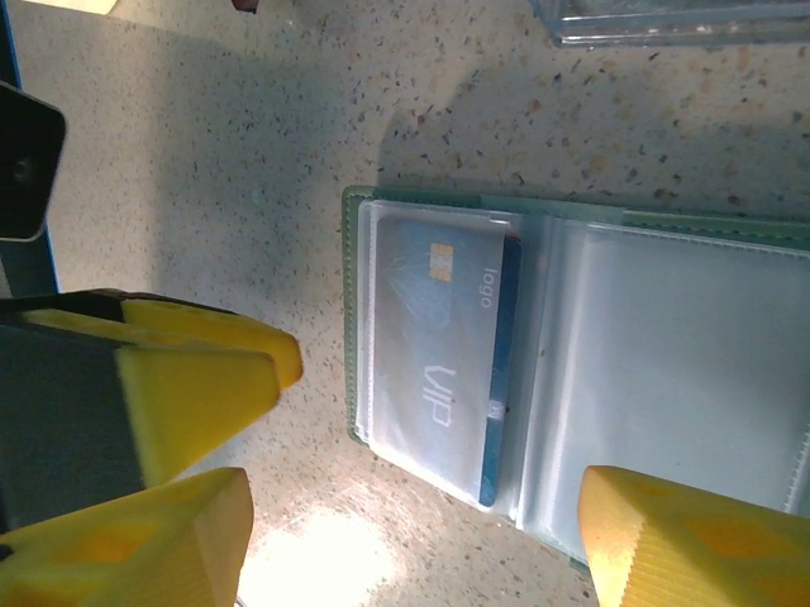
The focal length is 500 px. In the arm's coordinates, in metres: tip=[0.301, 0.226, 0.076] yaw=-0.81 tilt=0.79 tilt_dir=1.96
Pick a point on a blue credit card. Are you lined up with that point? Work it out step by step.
Blue credit card: at (446, 285)
Going straight down, the gripper lands at: (561, 402)
Error right in the image: about -0.037 m
Error up in the image: about 0.029 m
Image right, in the arm's axes = (cos(yaw), sin(yaw)) = (cos(-0.81), sin(-0.81)) = (0.689, -0.724)
Image up, in the arm's axes = (-sin(yaw), cos(yaw)) = (0.724, 0.689)
Move = error right * image right + error up * image up = -0.037 * (0.689, -0.724) + 0.029 * (0.724, 0.689) = (-0.004, 0.047) m
Target = tip + move = (0.301, 0.226) + (-0.004, 0.047) = (0.297, 0.273) m
Length of the move = sqrt((-0.004)^2 + 0.047^2) = 0.047 m
Lined up (within 0.02 m)? 0.047 >= 0.02, so no
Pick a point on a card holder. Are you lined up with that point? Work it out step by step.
Card holder: at (639, 340)
Going straight down, the gripper lands at: (561, 402)
Error right in the image: about 0.019 m
Error up in the image: about 0.020 m
Image right, in the arm's axes = (cos(yaw), sin(yaw)) = (cos(-0.81), sin(-0.81)) = (0.689, -0.724)
Image up, in the arm's axes = (-sin(yaw), cos(yaw)) = (0.724, 0.689)
Move = error right * image right + error up * image up = 0.019 * (0.689, -0.724) + 0.020 * (0.724, 0.689) = (0.028, 0.000) m
Target = tip + move = (0.301, 0.226) + (0.028, 0.000) = (0.329, 0.226) m
Length of the move = sqrt(0.028^2 + 0.000^2) = 0.028 m
Lined up (within 0.02 m)? 0.028 >= 0.02, so no
